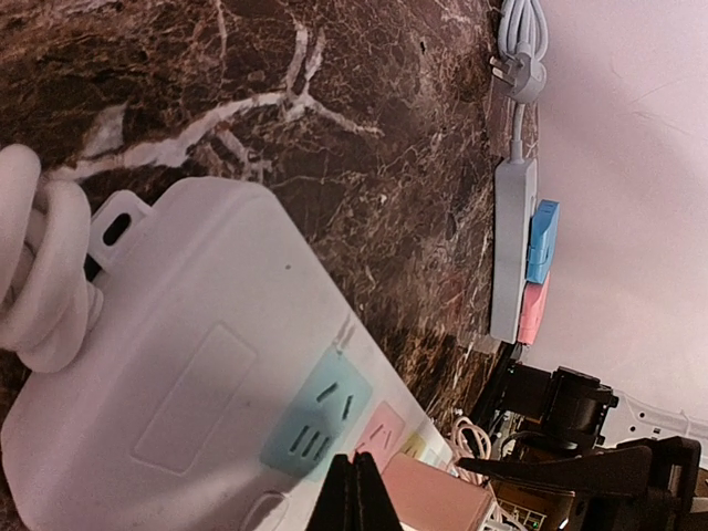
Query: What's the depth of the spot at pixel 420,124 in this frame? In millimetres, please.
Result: Estimated at 167 mm.
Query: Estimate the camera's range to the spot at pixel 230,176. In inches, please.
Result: Close to 3.7 in.
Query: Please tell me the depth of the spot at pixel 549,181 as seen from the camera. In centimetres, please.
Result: It's roughly 48.6 cm from the lens.
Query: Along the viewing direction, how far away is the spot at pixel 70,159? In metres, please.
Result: It's roughly 0.060 m from the lens.
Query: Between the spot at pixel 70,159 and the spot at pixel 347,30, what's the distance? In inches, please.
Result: I get 3.9 in.
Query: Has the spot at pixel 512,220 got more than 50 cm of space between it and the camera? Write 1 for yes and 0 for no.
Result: 0
